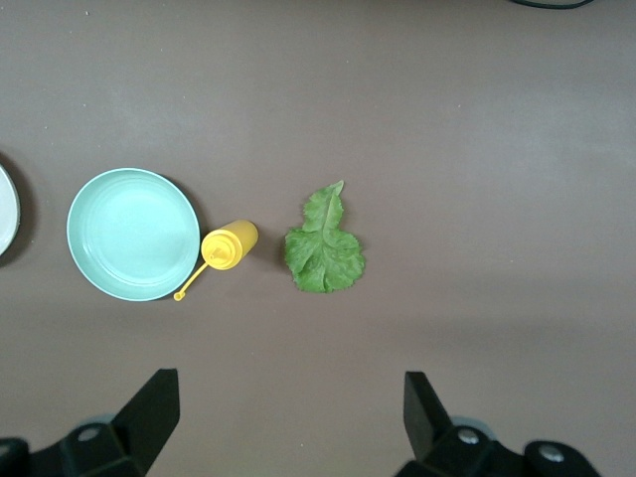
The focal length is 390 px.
In gripper coordinates, how is the yellow squeeze bottle offset from the fingertips?
Left 3.5 inches / up 0.9 inches / forward 10.9 inches
The leaf - right of the hand or not?
Yep
Is the leaf beyond where the jaws end up after a 40 inches advance along their pointing direction?
Nope
